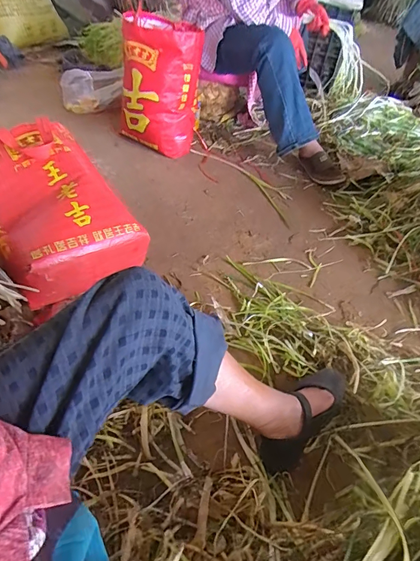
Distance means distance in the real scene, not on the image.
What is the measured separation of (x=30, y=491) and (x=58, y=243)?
51.6 centimetres

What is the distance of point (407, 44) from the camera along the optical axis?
177.4 centimetres

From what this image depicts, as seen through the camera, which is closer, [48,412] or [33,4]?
[48,412]

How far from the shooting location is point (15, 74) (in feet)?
5.316

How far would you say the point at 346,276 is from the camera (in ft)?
3.316

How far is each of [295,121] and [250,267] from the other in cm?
56.7

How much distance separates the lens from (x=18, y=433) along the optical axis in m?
0.339

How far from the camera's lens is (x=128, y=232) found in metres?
0.817

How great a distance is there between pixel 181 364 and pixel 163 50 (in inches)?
40.29

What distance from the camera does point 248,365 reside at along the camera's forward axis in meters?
0.779

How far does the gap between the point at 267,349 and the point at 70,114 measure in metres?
1.282

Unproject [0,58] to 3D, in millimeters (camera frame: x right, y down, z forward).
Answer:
(-1094, -1158, 1965)

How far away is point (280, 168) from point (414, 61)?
109.6cm

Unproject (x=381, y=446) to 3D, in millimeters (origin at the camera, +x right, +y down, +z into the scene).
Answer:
(303, 294, 669)

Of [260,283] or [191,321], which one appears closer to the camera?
[191,321]

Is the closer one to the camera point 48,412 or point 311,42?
point 48,412

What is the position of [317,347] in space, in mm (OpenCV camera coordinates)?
(230, 143, 811)

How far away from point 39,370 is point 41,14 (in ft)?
6.950

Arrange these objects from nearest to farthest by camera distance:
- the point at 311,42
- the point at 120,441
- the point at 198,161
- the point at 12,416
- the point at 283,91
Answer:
the point at 12,416, the point at 120,441, the point at 283,91, the point at 198,161, the point at 311,42

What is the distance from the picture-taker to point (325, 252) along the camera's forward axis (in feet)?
3.491

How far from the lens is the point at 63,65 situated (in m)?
1.818

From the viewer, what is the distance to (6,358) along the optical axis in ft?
1.294

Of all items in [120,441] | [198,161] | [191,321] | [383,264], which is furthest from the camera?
[198,161]
